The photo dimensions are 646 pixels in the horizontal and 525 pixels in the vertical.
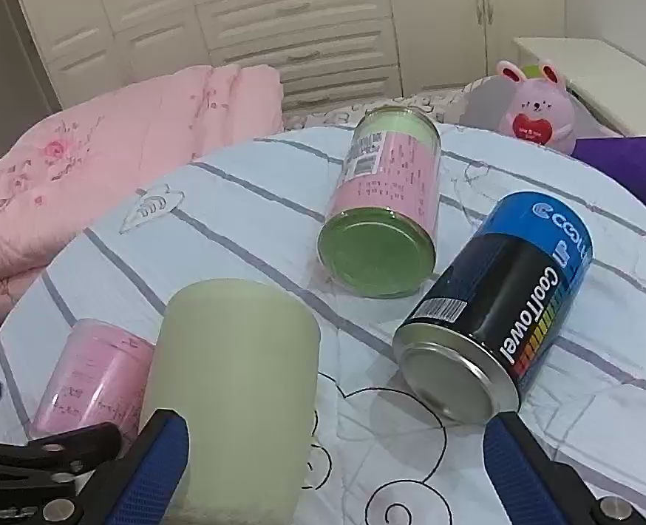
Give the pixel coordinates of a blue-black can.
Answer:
[497, 310]

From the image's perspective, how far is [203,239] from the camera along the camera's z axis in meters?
0.351

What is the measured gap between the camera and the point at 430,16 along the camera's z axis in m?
1.709

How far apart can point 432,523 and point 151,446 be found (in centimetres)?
13.3

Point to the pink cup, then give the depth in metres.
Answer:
(94,376), 0.196 metres

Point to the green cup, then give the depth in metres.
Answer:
[230,413], 0.159 metres

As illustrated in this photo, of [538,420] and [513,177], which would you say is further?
[513,177]

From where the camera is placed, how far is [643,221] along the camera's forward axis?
0.915 feet

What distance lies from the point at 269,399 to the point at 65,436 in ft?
0.278

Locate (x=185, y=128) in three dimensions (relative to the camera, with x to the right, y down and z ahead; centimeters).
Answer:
(-33.6, -33.2, 105.1)

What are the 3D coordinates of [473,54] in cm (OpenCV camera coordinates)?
(65.9, -94.0, 181.0)

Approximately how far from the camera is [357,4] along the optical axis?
168.9cm

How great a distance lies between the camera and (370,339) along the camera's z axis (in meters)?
0.250

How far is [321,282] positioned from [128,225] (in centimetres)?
21.0

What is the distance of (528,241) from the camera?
0.198 meters

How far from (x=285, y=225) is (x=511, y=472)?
27.3cm

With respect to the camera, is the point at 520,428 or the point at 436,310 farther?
the point at 436,310

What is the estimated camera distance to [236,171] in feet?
1.387

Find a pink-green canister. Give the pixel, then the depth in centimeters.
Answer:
[386,206], 23.7 centimeters

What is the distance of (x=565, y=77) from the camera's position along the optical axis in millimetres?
1112

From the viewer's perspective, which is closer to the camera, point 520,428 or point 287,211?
point 520,428
